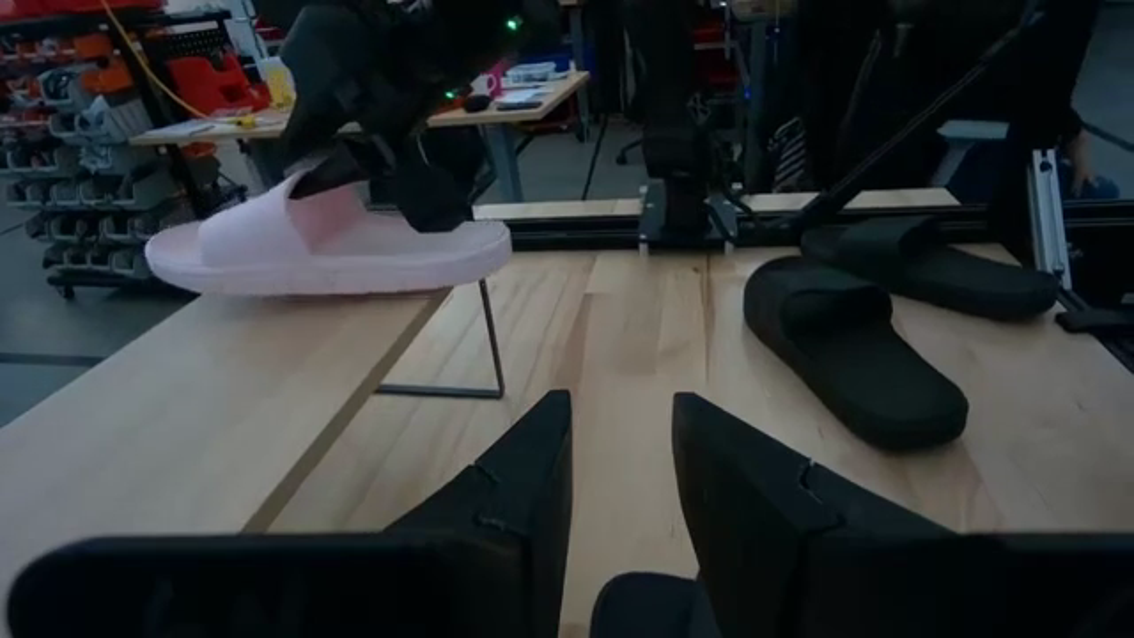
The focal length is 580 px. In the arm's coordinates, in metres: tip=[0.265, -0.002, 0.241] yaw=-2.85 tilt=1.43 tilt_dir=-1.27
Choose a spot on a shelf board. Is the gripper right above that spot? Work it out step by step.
Shelf board: at (213, 408)
Spot straight below the gripper: below the picture
Offset right in the picture ~ -0.206 m
Offset up in the picture ~ 0.156 m
Picture right, in the arm's axes = (cos(yaw), sin(yaw)) = (cos(-2.85), sin(-2.85)) = (-0.958, -0.287)
Picture up, in the arm's axes = (-sin(yaw), cos(yaw)) = (0.287, -0.958)
Move = offset right * picture right + offset up * picture up = -0.206 * (-0.958, -0.287) + 0.156 * (0.287, -0.958) = (0.242, -0.090) m
New position = tip + move = (0.265, -0.002) + (0.242, -0.090) = (0.507, -0.092) m
Distance to move = sqrt(0.242**2 + (-0.090)**2) = 0.258 m
Lined up (within 0.02 m)? 0.258 >= 0.02, so no
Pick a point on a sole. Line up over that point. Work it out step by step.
Sole: at (319, 275)
Spot straight below the gripper: below the picture
Offset right in the picture ~ -0.174 m
Offset up in the picture ~ 0.248 m
Picture right, in the arm's axes = (cos(yaw), sin(yaw)) = (cos(-2.85), sin(-2.85)) = (-0.958, -0.287)
Picture up, in the arm's axes = (-sin(yaw), cos(yaw)) = (0.287, -0.958)
Move = offset right * picture right + offset up * picture up = -0.174 * (-0.958, -0.287) + 0.248 * (0.287, -0.958) = (0.238, -0.188) m
New position = tip + move = (0.265, -0.002) + (0.238, -0.188) = (0.503, -0.190) m
Distance to move = sqrt(0.238**2 + (-0.188)**2) = 0.303 m
Lined up to begin with (within 0.02 m)? 0.303 >= 0.02, so no
